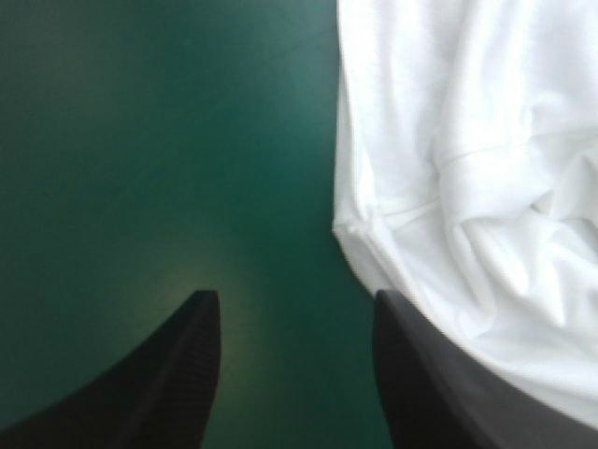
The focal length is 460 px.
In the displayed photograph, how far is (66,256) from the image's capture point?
22.7cm

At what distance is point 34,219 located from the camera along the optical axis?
0.749 ft

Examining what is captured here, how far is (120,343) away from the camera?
0.23 metres

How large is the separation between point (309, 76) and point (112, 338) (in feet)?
0.51

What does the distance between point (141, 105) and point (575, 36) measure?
18.6cm

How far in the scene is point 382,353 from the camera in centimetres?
10.8

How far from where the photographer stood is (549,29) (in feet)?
0.61

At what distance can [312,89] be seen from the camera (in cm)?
20.4

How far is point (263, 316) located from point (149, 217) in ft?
0.23

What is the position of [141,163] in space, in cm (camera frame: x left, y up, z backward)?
(7.2, 1.8, -21.8)

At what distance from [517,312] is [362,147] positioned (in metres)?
0.10

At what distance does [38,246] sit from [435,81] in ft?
0.66

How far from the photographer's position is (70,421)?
0.210 ft

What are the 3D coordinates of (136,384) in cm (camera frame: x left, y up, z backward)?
(2.5, -2.9, -7.5)

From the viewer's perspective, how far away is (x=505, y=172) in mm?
193

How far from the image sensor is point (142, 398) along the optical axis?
0.07 metres

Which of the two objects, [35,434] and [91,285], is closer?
[35,434]

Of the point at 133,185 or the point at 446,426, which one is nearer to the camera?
the point at 446,426

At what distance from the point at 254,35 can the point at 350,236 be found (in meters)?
0.10

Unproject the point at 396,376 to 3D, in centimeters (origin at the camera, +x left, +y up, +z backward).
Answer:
(-2.1, -3.7, -9.7)

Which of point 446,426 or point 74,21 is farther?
point 74,21
